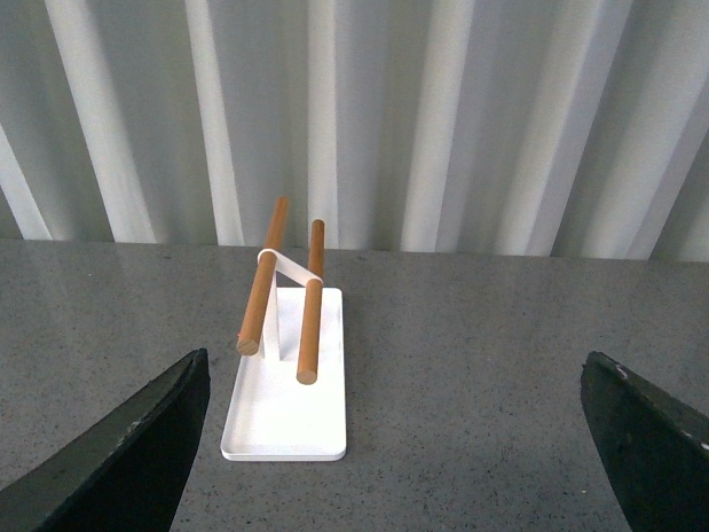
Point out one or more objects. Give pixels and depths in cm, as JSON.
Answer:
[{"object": "rack", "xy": [284, 369], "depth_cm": 47.6}]

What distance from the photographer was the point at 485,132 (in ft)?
2.074

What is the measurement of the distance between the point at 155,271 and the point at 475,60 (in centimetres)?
50.8

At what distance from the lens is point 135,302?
574mm

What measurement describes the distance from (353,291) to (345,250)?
11.8 cm

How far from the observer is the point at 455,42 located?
21.35 inches

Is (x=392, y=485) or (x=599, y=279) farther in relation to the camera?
(x=599, y=279)

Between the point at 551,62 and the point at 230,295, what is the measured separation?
0.505 m

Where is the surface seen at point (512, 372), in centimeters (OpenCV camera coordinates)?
(17.1, 11.5, 49.3)

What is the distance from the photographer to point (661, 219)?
0.694 meters

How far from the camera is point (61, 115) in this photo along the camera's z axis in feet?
2.061

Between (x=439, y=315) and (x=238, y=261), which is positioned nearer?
(x=439, y=315)

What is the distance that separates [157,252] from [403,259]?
374 millimetres

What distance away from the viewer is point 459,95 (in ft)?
1.900

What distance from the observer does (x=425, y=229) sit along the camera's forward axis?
695 mm

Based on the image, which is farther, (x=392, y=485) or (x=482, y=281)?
(x=482, y=281)

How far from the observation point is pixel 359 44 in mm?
550

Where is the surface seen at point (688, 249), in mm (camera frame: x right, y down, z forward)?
(545, -27, 743)
